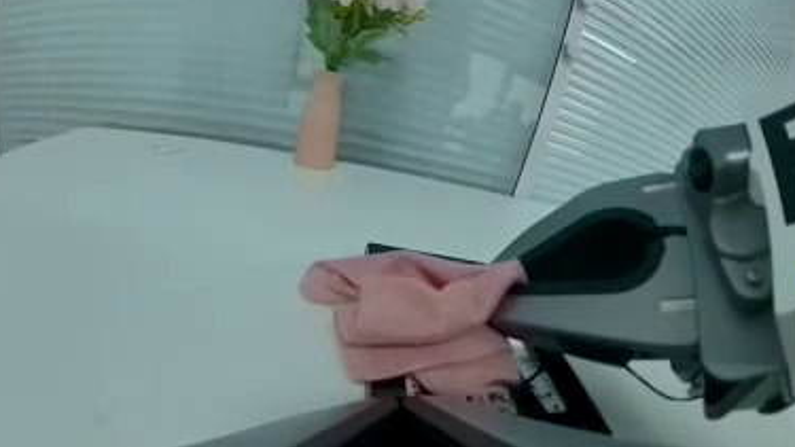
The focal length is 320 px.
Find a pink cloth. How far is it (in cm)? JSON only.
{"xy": [408, 312], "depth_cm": 14.4}
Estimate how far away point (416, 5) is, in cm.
30.6
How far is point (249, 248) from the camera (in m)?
0.212
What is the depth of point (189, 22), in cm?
39.9
